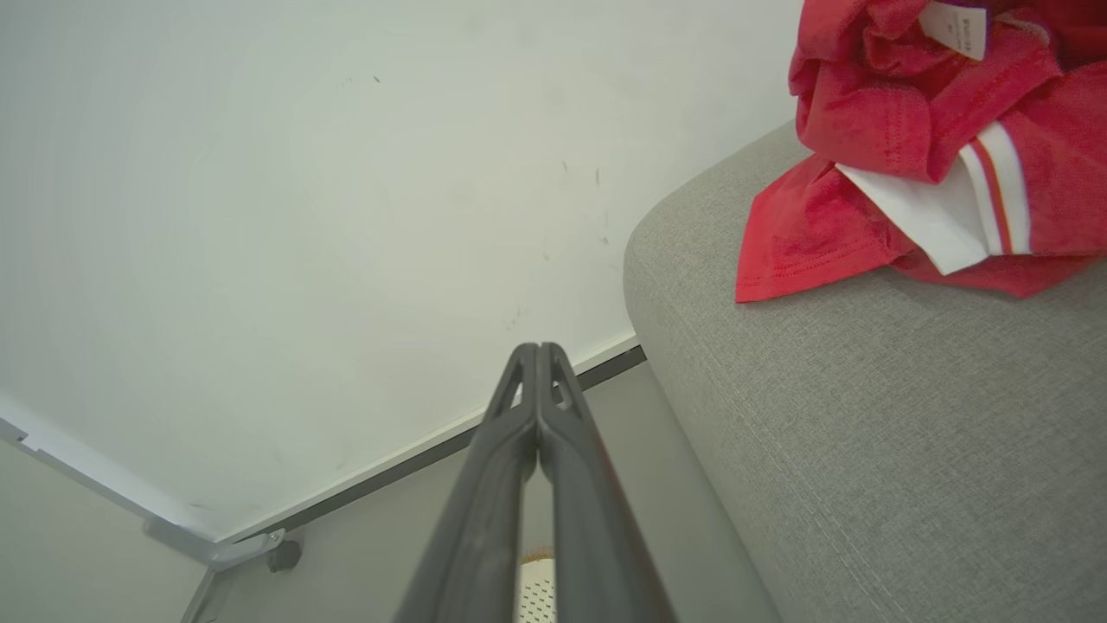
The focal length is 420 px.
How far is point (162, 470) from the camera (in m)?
0.801
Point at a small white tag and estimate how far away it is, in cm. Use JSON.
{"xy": [955, 24], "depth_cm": 16.7}
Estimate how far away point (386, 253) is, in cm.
61.1
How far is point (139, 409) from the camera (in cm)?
72.1
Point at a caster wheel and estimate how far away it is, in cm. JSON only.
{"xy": [282, 556], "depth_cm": 82.0}
